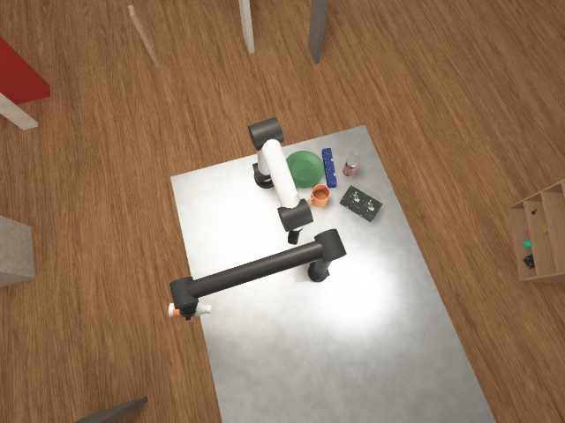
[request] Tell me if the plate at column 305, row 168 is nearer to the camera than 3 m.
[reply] Yes.
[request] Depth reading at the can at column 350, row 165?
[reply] 1.55 m.
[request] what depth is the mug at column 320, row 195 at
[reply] 1.62 m.
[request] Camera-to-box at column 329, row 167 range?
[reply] 1.63 m.
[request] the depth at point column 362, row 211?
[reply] 1.54 m.
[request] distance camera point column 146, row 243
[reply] 2.50 m.
